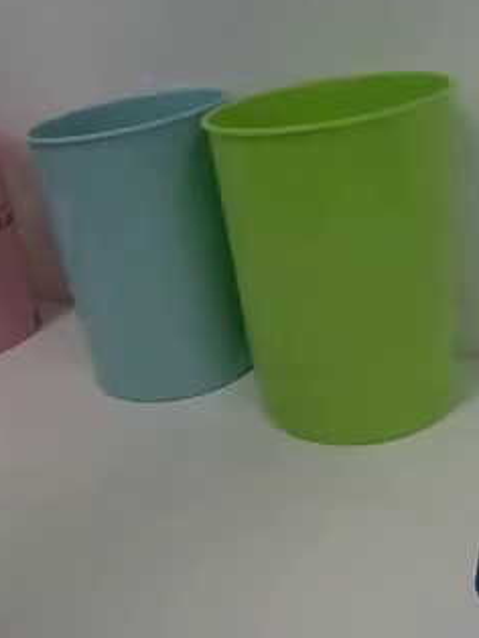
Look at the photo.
Prompt: Is the camera closer to pixel column 163, row 303 than to pixel column 41, row 590?
A: Yes
B: No
Response: B

Prompt: Measure how much further back pixel column 201, row 429 is relative to pixel column 291, row 543.
A: 0.125 meters
B: 0.243 meters
Response: A

Prompt: Looking at this photo, what's the depth of pixel column 27, row 114?
A: 0.158 meters
B: 0.761 meters
C: 1.671 meters
D: 0.347 meters
Response: B

Prompt: Kindly provide the distance between pixel column 27, row 114 and pixel column 163, row 303.
A: 1.032 meters
B: 0.547 meters
C: 0.154 meters
D: 0.290 meters
Response: D

Prompt: Work out how far pixel column 354, row 226 is from pixel column 291, row 543.
A: 0.392 meters
B: 0.187 meters
C: 0.819 meters
D: 0.090 meters
Response: B

Prompt: How far does the camera sit from pixel column 354, row 226?
A: 0.465 meters
B: 0.683 meters
Response: A

Prompt: Estimate the camera's range to pixel column 396, row 39.
A: 0.202 meters
B: 0.539 meters
C: 0.330 meters
Response: B

